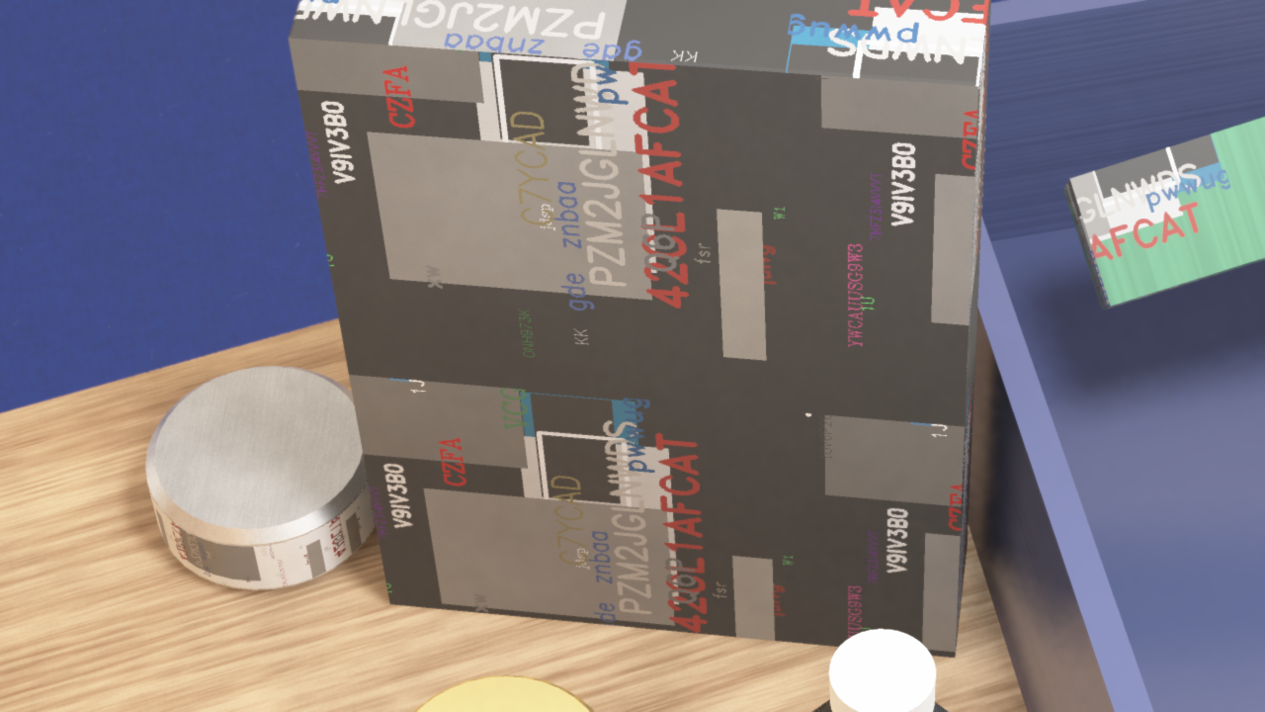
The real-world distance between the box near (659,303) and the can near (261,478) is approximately 21 centimetres.
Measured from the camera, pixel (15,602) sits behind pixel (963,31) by 24 centimetres.
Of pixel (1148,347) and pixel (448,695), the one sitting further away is pixel (1148,347).
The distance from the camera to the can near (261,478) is 117 centimetres.
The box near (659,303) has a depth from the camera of 103 centimetres.
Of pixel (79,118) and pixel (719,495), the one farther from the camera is pixel (79,118).
